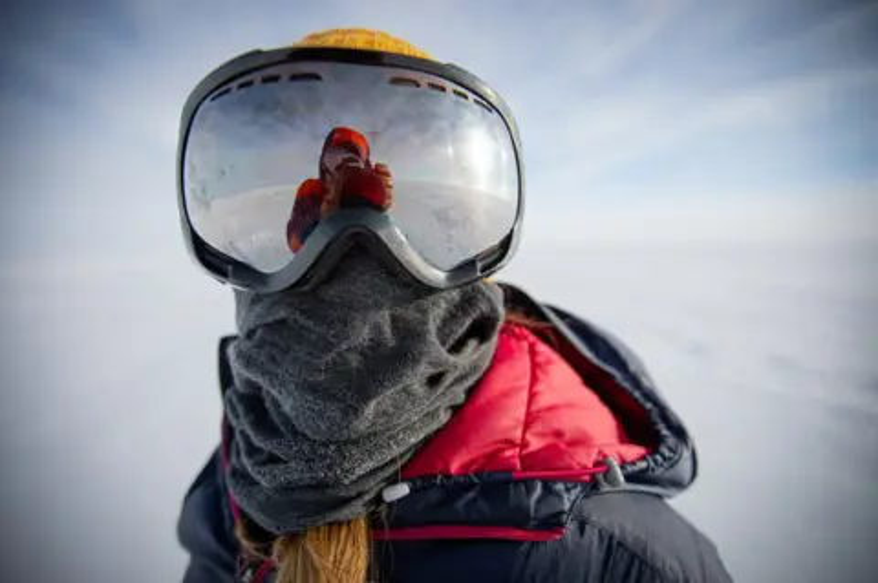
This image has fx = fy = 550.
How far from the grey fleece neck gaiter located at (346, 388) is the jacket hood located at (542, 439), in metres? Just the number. 0.110
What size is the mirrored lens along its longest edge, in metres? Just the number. 0.192
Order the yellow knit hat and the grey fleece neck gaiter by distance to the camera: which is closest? grey fleece neck gaiter
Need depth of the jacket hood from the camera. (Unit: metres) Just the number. 0.298
